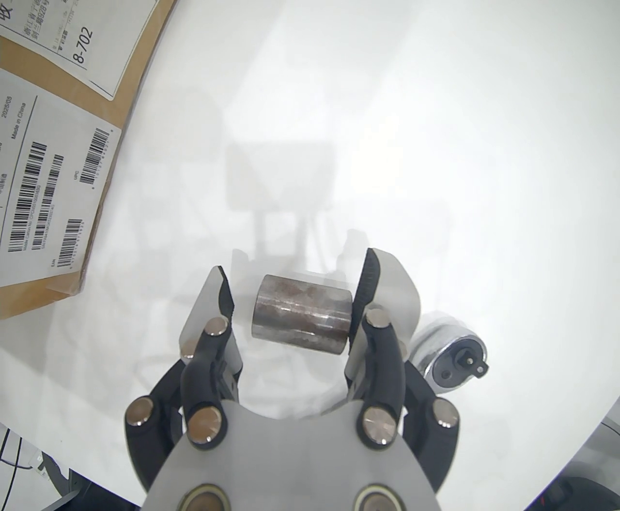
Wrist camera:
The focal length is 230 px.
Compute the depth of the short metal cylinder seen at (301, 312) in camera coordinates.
109 mm.
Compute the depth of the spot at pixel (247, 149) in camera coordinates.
140 mm.
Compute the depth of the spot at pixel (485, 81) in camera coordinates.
125 mm.
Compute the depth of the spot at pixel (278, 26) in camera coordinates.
126 mm.
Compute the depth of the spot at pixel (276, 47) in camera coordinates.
128 mm.
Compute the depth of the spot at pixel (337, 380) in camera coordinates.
163 mm.
